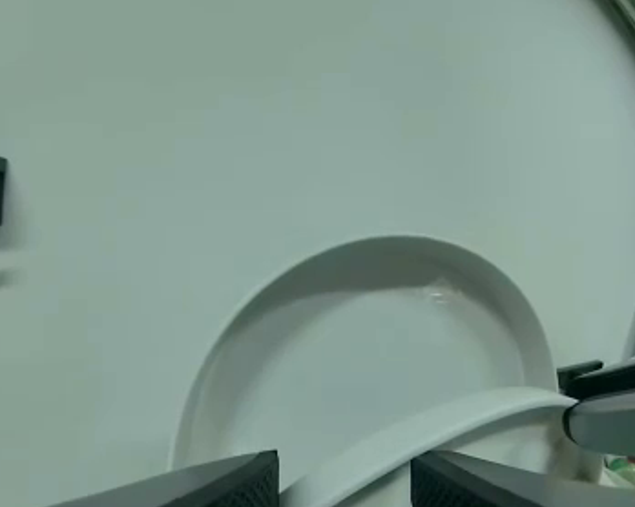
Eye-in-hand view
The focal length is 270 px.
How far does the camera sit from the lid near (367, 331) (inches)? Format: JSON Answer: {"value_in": 7.8}
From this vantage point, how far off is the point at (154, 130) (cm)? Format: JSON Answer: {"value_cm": 34.8}
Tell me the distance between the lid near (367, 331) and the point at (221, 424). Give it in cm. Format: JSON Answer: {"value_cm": 12.4}
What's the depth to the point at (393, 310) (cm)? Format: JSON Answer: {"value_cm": 20.4}
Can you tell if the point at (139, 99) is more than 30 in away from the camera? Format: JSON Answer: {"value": false}
